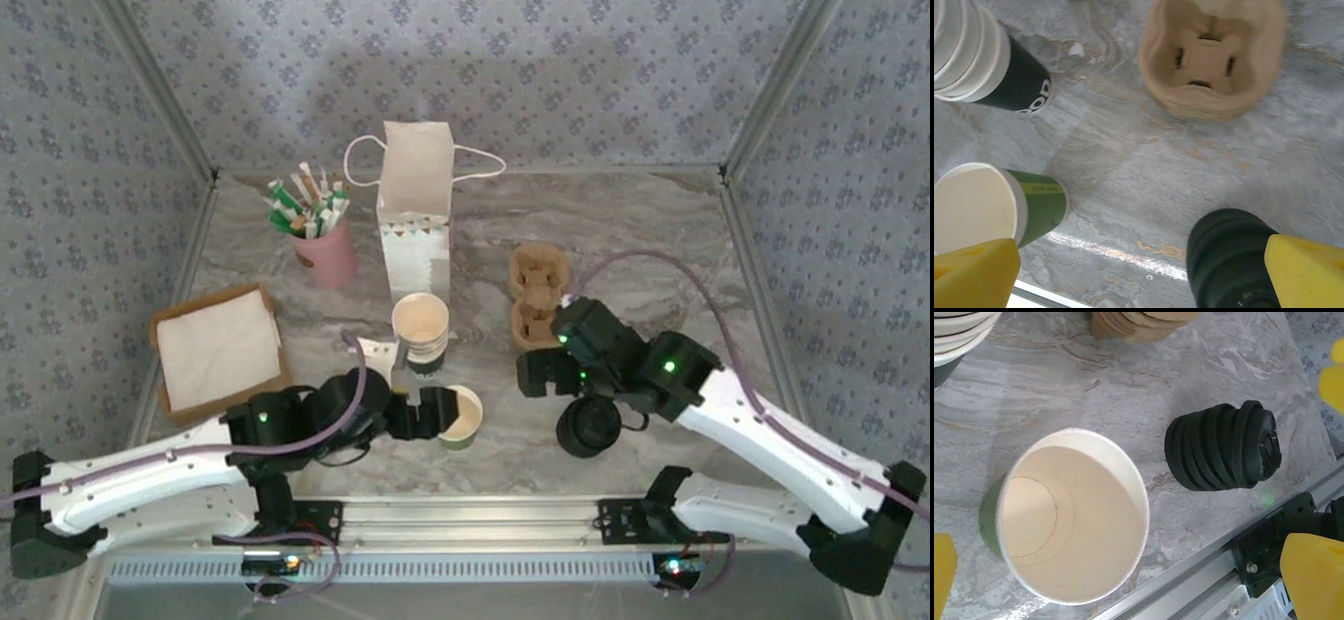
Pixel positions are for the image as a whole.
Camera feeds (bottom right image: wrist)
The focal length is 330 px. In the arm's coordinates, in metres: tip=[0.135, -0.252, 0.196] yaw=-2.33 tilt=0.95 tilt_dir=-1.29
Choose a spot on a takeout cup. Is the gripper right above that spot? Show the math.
Takeout cup: at (1072, 516)
Where the gripper would land: (974, 545)
Error right in the image ≈ 0.065 m
Error up in the image ≈ 0.022 m
Image right, in the arm's axes = (cos(yaw), sin(yaw)) = (cos(-2.33), sin(-2.33)) = (-0.688, -0.725)
Image up, in the arm's axes = (-sin(yaw), cos(yaw)) = (0.725, -0.688)
Move = error right × image right + error up × image up = 0.065 × (-0.688, -0.725) + 0.022 × (0.725, -0.688) = (-0.029, -0.062) m
Goal = tip + move = (0.135, -0.252) + (-0.029, -0.062) = (0.106, -0.314) m
Distance to move = √((-0.029)² + (-0.062)²) = 0.068 m
Lined up (within 0.02 m)? 0.068 ≥ 0.02, so no
